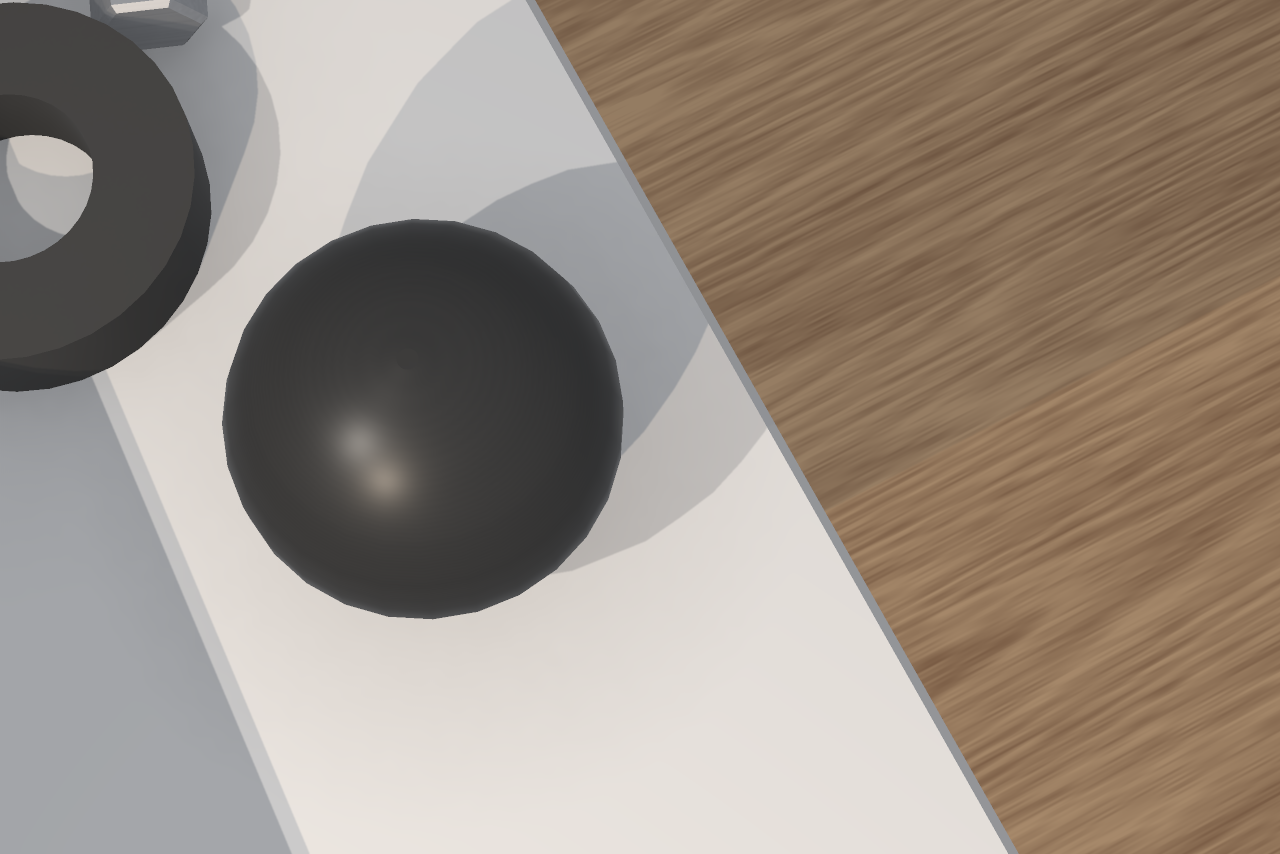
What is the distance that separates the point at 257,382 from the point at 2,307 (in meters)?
0.067

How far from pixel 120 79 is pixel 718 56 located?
40.82 inches

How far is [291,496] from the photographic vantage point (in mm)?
412

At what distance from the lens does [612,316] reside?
18.78 inches

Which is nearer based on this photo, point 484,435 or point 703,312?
point 484,435

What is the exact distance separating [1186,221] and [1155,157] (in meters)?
0.041

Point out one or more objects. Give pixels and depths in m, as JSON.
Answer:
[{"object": "ball", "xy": [423, 419], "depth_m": 0.403}]

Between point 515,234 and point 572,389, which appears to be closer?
point 572,389

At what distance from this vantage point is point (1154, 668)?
138.8cm

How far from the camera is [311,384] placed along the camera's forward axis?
0.408 metres

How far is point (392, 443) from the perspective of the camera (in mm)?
404

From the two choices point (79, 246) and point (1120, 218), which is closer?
point (79, 246)

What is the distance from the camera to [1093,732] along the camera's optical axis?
4.523 feet

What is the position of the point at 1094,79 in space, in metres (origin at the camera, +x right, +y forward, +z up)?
(0.258, 1.482, 0.197)

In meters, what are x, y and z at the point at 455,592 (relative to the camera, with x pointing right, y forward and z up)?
(-0.030, 0.420, -0.027)

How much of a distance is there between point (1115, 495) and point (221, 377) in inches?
39.34

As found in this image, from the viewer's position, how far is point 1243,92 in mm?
1480

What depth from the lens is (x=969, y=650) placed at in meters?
1.391
